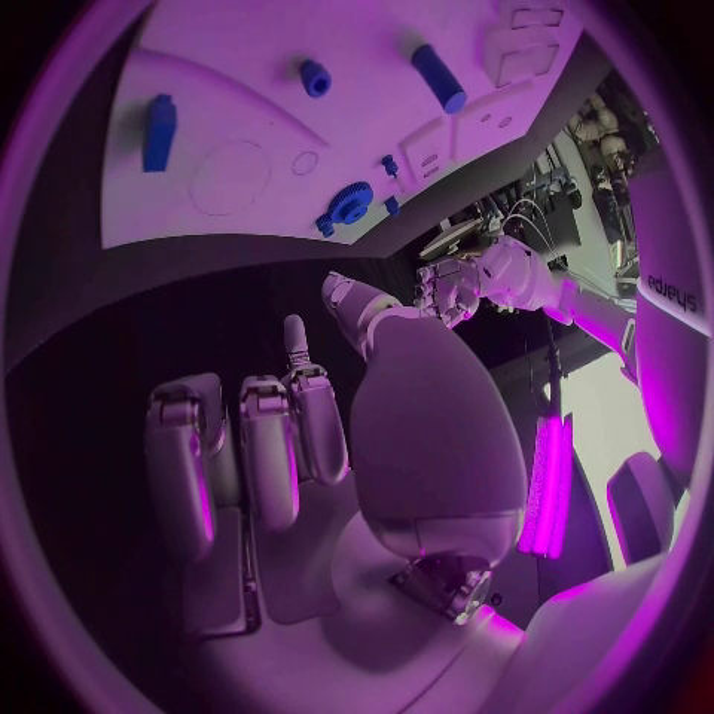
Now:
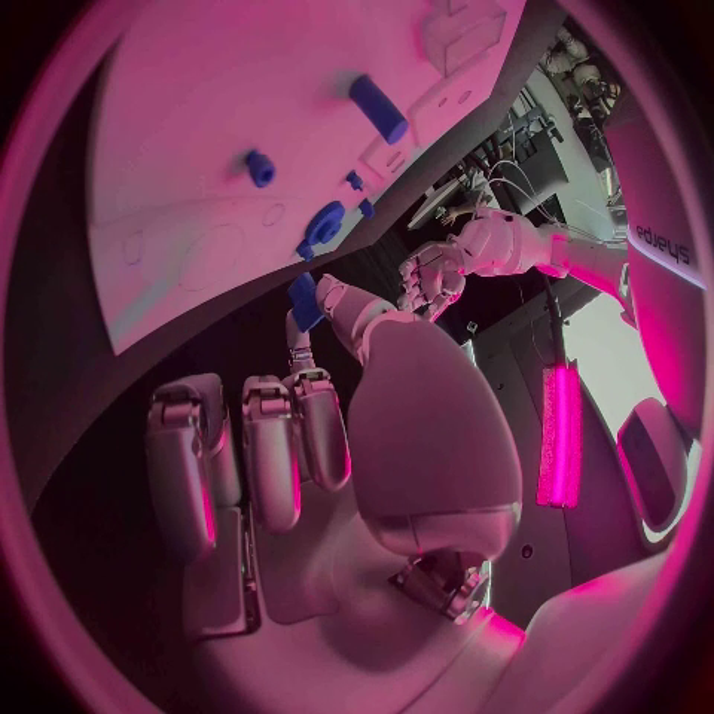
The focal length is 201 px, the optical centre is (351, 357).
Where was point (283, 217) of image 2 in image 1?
[313, 172]
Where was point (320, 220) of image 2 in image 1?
[348, 195]
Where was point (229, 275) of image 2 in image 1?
[243, 216]
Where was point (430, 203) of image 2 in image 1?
[445, 237]
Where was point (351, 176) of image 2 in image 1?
[387, 160]
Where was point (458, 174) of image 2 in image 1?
[476, 216]
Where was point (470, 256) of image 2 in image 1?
[488, 277]
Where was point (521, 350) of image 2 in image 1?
[512, 401]
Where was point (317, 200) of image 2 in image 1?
[350, 170]
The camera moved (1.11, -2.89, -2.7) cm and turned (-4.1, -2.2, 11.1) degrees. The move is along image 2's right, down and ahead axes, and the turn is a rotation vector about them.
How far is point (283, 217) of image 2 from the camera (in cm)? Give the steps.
Same point in image 1: (313, 172)
Lens distortion: too large to triangulate
Depth ≈ 17.5 cm
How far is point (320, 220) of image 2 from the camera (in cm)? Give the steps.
Same point in image 1: (348, 195)
Lens distortion: too large to triangulate
Depth ≈ 21.9 cm
